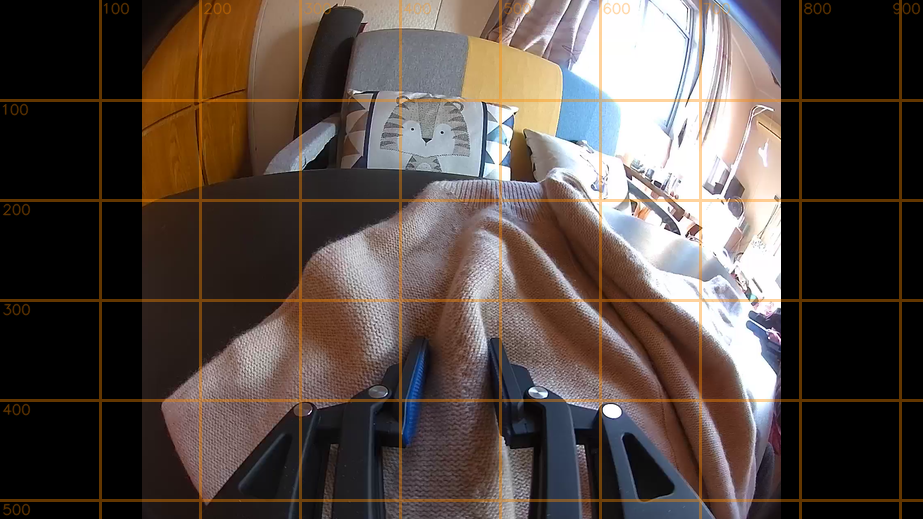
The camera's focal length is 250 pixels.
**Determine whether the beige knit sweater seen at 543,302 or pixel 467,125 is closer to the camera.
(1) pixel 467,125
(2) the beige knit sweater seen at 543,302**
2

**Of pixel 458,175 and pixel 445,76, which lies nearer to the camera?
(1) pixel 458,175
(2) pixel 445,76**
1

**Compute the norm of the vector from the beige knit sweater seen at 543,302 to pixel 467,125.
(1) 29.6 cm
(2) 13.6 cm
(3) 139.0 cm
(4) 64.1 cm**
4

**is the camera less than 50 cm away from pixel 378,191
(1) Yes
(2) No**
1

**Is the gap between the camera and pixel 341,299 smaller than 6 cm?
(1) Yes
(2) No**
2

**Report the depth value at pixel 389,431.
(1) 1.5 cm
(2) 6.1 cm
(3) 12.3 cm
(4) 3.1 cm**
2

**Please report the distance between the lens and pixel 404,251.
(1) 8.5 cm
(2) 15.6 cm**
2

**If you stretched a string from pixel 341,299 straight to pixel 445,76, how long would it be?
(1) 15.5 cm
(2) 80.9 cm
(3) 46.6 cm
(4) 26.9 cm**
2

